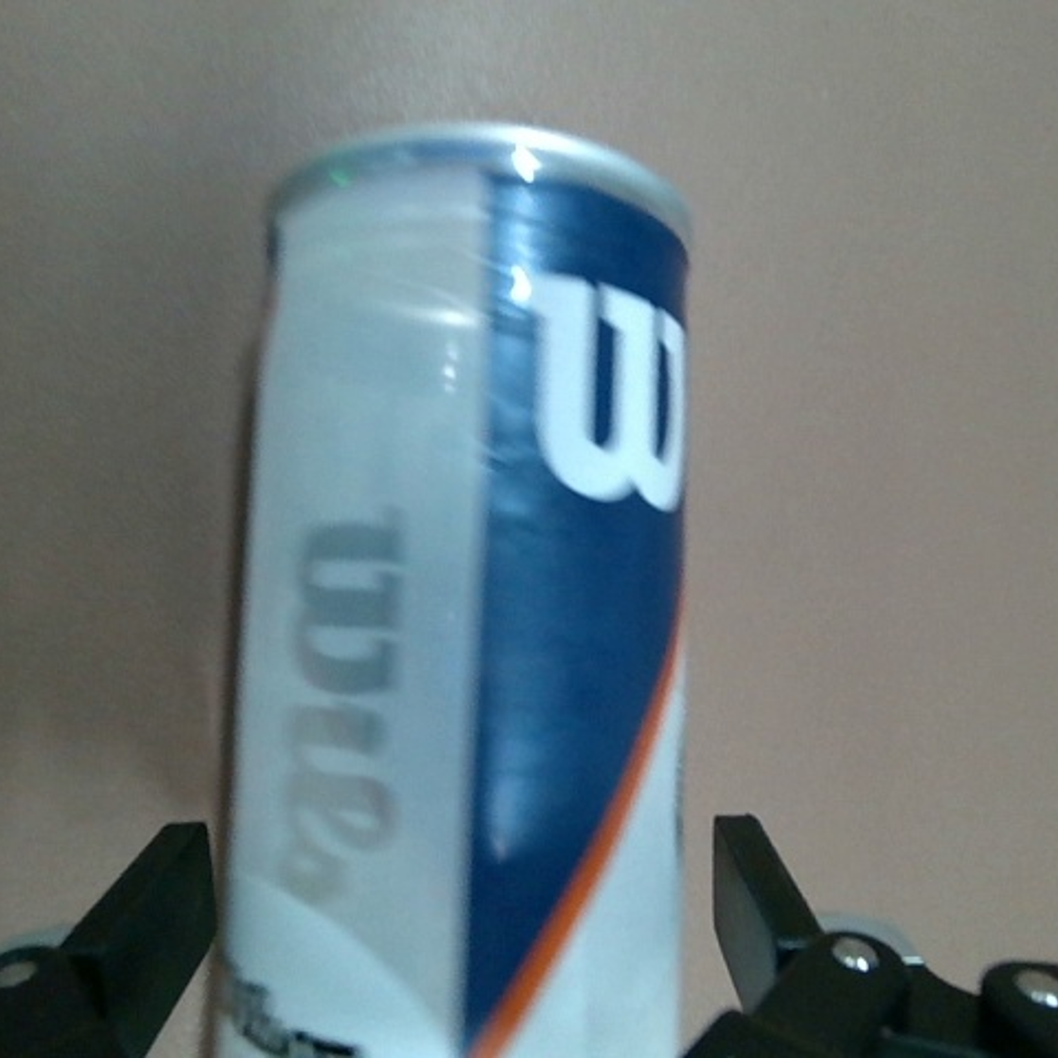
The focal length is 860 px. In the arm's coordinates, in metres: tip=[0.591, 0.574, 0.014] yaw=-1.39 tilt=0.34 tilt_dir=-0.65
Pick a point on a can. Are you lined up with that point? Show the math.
Can: pixel (455, 860)
Spot straight below the gripper: (464, 842)
Error right in the picture ≈ -0.012 m
Error up in the picture ≈ 0.011 m (measured parallel to the ground, though from here the point appears below the landing spot)
Picture right, in the arm's axes = (cos(yaw), sin(yaw)) = (cos(-1.39), sin(-1.39)) = (0.180, -0.984)
Picture up, in the arm's axes = (-sin(yaw), cos(yaw)) = (0.984, 0.180)
Move = error right × picture right + error up × picture up = -0.012 × (0.180, -0.984) + 0.011 × (0.984, 0.180) = (0.009, 0.014) m
Goal = tip + move = (0.591, 0.574) + (0.009, 0.014) = (0.600, 0.588) m
Length of the move = √(0.009² + 0.014²) = 0.017 m
Lined up (within 0.02 m)? 0.017 < 0.02, so yes
